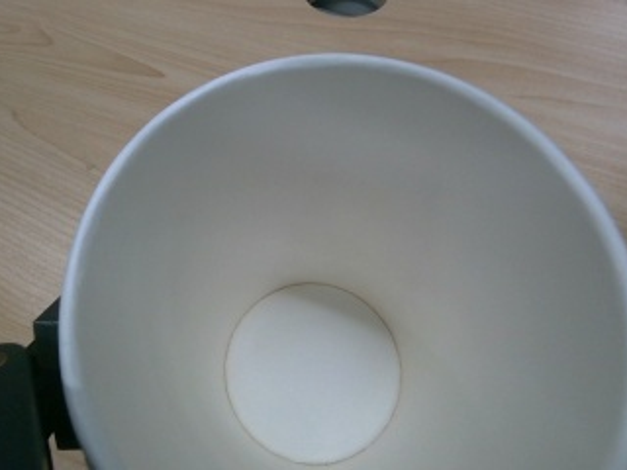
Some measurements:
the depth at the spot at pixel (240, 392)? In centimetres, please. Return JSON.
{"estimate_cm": 12.1}
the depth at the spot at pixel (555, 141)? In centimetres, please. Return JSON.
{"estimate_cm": 20.1}
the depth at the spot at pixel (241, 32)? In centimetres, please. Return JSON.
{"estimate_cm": 23.1}
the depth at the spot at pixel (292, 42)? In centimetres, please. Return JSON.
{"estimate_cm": 22.8}
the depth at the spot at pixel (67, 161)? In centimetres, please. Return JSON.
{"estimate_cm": 18.4}
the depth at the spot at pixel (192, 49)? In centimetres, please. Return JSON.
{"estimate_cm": 22.2}
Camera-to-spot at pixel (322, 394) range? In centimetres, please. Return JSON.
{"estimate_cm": 12.2}
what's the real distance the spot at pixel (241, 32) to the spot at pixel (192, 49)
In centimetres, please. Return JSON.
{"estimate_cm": 2.9}
